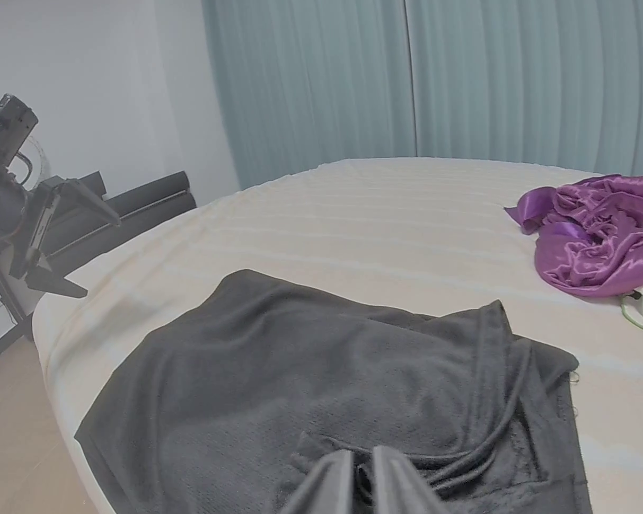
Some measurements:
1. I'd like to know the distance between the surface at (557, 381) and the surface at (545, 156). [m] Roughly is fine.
1.56 m
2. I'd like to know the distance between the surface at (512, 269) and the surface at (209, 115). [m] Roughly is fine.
2.57 m
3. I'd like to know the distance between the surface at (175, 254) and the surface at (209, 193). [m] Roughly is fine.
2.02 m
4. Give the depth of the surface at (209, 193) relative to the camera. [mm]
2319 mm
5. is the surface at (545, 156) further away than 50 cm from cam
yes
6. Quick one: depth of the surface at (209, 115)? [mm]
2201 mm
